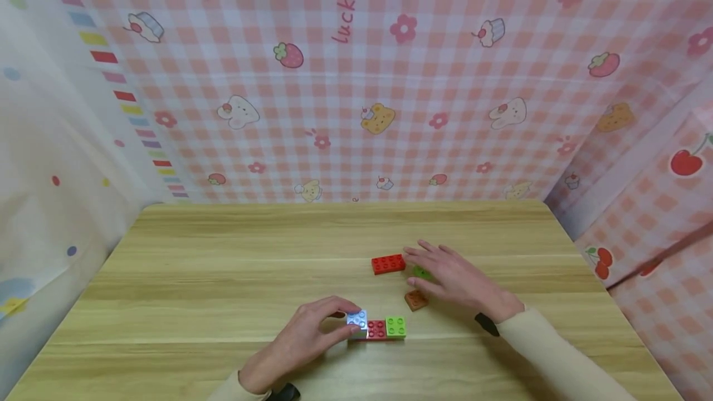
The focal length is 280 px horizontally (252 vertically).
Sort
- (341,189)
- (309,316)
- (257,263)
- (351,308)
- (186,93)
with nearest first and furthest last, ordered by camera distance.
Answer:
(309,316) → (351,308) → (186,93) → (257,263) → (341,189)

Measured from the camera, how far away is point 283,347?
0.37m

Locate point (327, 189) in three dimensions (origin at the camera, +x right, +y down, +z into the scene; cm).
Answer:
(-7.6, -3.0, 67.5)

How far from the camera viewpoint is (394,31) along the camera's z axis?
0.42 metres

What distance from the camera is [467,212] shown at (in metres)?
0.67

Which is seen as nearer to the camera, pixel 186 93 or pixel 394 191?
pixel 186 93

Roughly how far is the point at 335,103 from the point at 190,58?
9.51 inches

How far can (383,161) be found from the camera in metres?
0.61

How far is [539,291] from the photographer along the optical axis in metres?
0.52

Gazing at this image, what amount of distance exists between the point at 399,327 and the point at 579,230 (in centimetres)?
52.1

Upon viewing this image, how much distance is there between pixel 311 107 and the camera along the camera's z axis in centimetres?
52.4

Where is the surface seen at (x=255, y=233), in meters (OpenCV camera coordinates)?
(-0.231, 0.083, 0.622)

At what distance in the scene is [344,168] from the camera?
2.065 ft

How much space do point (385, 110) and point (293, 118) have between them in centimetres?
17.8

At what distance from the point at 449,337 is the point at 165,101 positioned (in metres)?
0.67

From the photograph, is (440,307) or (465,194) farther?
(465,194)

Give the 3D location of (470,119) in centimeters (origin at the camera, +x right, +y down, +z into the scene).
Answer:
(21.6, -17.5, 54.0)

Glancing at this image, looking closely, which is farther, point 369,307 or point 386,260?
point 386,260

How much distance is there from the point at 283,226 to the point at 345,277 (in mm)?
200

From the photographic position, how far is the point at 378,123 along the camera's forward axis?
0.54 meters

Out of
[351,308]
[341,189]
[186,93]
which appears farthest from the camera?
[341,189]

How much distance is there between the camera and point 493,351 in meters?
0.46

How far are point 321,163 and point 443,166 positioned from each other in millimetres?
273
